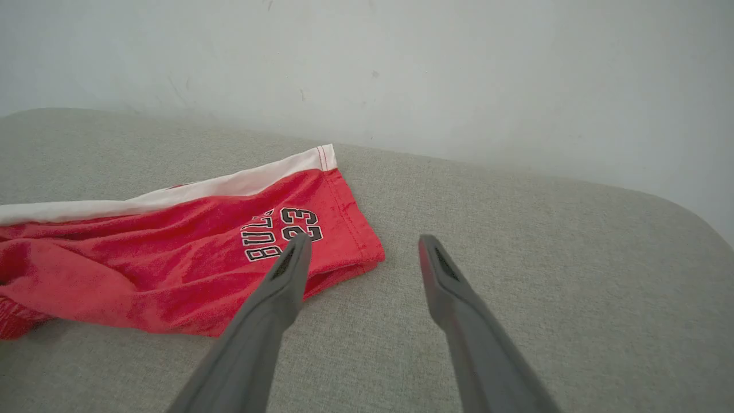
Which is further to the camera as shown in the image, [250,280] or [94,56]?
[94,56]

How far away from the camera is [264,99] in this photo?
476mm

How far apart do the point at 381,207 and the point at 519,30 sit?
0.294 meters

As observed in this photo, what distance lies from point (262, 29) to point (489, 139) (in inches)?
14.79

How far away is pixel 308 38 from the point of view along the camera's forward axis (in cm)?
40.2

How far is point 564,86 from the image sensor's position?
377 millimetres

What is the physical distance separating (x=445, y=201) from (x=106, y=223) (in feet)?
0.952

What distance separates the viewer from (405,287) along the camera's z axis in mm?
207

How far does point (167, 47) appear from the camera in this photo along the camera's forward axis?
1.469 feet

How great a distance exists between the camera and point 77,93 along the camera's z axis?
0.539 meters

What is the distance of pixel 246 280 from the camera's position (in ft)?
0.633

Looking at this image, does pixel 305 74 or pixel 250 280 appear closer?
pixel 250 280

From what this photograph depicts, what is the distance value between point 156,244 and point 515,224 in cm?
30.2

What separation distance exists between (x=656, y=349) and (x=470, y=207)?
0.171 meters

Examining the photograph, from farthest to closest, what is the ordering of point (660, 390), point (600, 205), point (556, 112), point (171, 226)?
1. point (556, 112)
2. point (600, 205)
3. point (171, 226)
4. point (660, 390)

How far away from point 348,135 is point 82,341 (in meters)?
0.420

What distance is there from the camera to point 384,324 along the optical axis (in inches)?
7.27

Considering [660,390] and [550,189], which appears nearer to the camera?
[660,390]

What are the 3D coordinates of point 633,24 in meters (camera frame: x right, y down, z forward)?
(0.313, -0.241, 0.316)

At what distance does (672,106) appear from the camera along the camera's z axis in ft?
1.182

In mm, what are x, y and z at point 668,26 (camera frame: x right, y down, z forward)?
(352, -237, 308)

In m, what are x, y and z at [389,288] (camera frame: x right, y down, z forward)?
(0.016, 0.043, 0.206)

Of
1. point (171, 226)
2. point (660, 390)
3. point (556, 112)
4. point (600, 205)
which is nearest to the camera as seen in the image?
point (660, 390)
